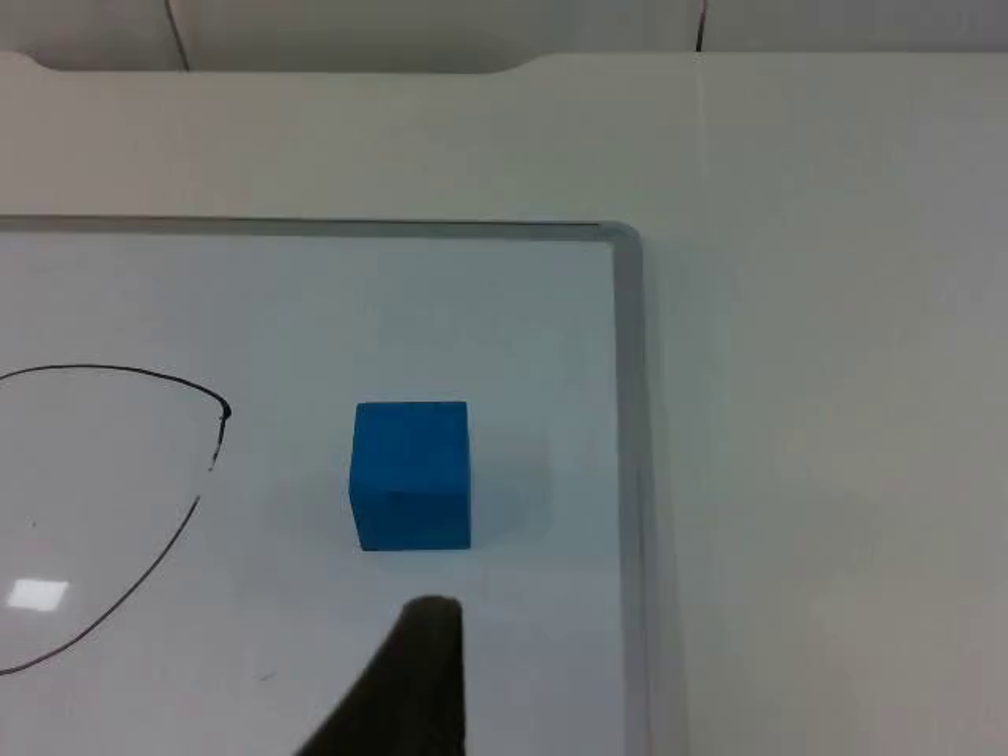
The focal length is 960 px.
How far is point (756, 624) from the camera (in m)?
0.40
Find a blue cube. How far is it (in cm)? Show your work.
Position in the image: (411, 444)
Edge pixels: (410, 402), (410, 548)
Size in pixels = 548 - 402 = 146 px
Real size: about 6.6 cm
Distance from the camera = focal length * real size / size in pixels = 960 * 6.6 / 146 = 43.4 cm
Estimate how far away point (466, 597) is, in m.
0.42
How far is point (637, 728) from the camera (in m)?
0.38
